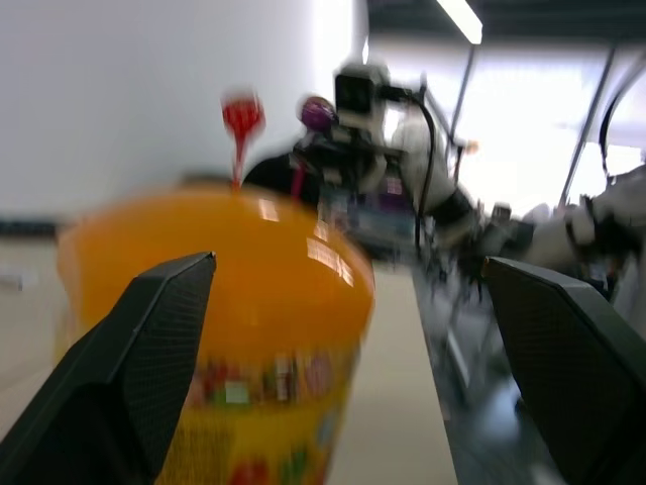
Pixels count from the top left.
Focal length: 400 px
Question: How far does the camera sit from the point at (139, 311)? (Unit: cm) Reply in plain English.
Answer: The depth of the point at (139, 311) is 6.5 centimeters.

Question: What distance is the point at (608, 218) from the camera at? (Unit: cm) Reply in plain English.
Answer: Seen from the camera, the point at (608, 218) lies at a depth of 37.2 centimeters.

Question: What's the distance to the point at (597, 303) from the camera position? (Unit: cm) Reply in plain English.
Answer: The camera sees the point at (597, 303) at a depth of 7.0 centimeters.

Question: What's the camera depth reading for the point at (428, 164)? (Unit: cm) Reply in plain English.
Answer: The depth of the point at (428, 164) is 38.7 centimeters.

Question: Using depth, how far is the point at (428, 164) from the point at (139, 311)? (Unit: cm) Reply in plain English.
Answer: The point at (428, 164) and the point at (139, 311) sit about 36.0 centimeters from each other.

Question: Distance between the point at (597, 303) and the point at (314, 443) please
(Unit: cm) Reply in plain English.
Answer: From the point at (597, 303) to the point at (314, 443) it is 11.7 centimeters.

Question: What is the depth value of the point at (319, 172)? (Unit: cm) Reply in plain English.
Answer: The depth of the point at (319, 172) is 40.7 centimeters.

Question: Can you tell me whether the point at (524, 320) or the point at (314, 443) is closer to the camera? Reply in plain English.
Answer: Of the point at (524, 320) and the point at (314, 443), the shallower in depth is the point at (524, 320).

